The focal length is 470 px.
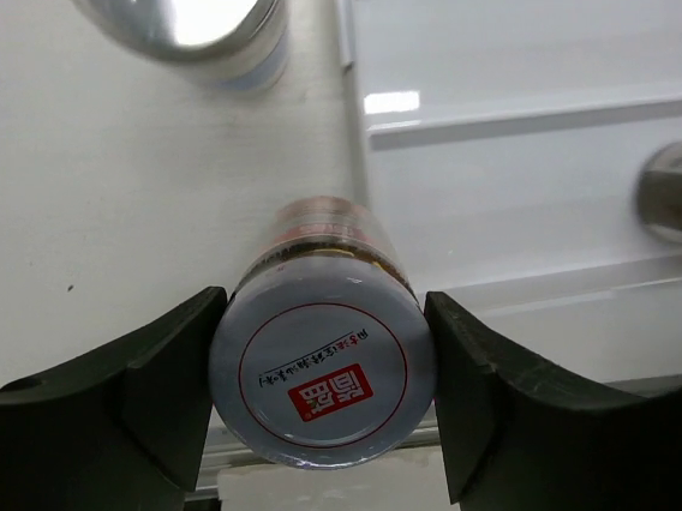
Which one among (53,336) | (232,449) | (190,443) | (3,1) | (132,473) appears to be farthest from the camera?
(232,449)

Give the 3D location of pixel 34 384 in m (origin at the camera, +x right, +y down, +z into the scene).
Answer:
(-0.049, 0.020, 0.075)

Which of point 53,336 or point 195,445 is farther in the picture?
point 53,336

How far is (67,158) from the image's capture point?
258 millimetres

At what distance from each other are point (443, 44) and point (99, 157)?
20.1 centimetres

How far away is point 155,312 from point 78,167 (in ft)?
0.306

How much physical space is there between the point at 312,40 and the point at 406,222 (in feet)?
0.378

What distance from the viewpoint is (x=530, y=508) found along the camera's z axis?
70mm

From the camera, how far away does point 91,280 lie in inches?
10.85

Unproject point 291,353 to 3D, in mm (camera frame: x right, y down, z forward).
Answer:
(-13, 25, 120)

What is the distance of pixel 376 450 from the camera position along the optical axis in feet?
0.429

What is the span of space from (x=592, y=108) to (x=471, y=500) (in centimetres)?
25.6

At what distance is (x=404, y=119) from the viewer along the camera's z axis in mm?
265

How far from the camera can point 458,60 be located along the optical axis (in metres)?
0.260

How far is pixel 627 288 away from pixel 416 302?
251 mm

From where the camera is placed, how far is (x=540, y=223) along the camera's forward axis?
29.0 centimetres

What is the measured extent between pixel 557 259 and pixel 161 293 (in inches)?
9.68

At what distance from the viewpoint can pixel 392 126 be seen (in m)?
0.265

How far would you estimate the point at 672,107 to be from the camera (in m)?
0.280

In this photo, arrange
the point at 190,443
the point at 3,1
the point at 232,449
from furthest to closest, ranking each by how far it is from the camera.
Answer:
1. the point at 232,449
2. the point at 3,1
3. the point at 190,443

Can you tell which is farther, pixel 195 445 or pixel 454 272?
pixel 454 272

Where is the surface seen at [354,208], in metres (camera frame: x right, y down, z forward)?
(0.006, -0.020, 0.202)

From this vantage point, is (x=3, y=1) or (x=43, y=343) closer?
(x=3, y=1)
